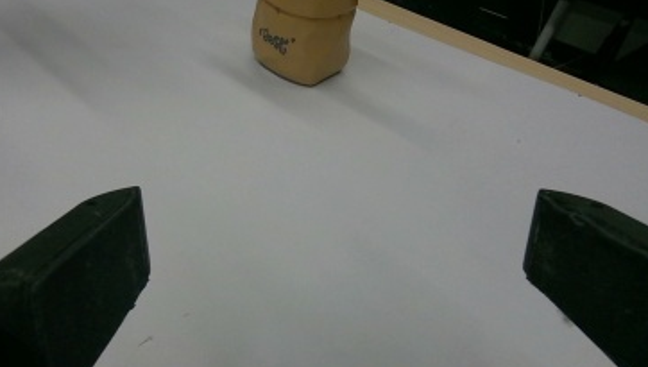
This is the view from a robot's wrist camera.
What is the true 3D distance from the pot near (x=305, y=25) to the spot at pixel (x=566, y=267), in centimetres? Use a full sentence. The actual distance between the pot near (x=305, y=25) and the spot at pixel (x=566, y=267) is close to 24.9 cm.
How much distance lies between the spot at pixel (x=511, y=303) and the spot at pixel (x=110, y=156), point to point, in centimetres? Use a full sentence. As the crow flies, the spot at pixel (x=511, y=303) to the spot at pixel (x=110, y=156) is 24.3 cm.
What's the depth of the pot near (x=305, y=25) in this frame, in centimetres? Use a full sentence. The pot near (x=305, y=25) has a depth from the camera of 28.3 cm.
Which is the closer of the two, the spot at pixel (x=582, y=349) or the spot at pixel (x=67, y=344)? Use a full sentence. Weighing the spot at pixel (x=582, y=349) against the spot at pixel (x=67, y=344) for camera distance, the nearer is the spot at pixel (x=67, y=344).
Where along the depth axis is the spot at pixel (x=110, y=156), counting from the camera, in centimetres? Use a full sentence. The camera sees the spot at pixel (x=110, y=156) at a depth of 23.7 cm.
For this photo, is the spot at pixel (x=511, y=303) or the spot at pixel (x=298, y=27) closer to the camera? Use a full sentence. Comparing how far the spot at pixel (x=511, y=303) and the spot at pixel (x=298, y=27) are from the camera, the nearer is the spot at pixel (x=511, y=303).
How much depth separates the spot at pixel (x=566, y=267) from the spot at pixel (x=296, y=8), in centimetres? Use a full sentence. The spot at pixel (x=296, y=8) is farther from the camera than the spot at pixel (x=566, y=267) by 19.2 cm.
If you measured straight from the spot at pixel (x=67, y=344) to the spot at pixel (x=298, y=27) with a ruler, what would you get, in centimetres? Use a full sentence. From the spot at pixel (x=67, y=344) to the spot at pixel (x=298, y=27) it is 26.6 cm.
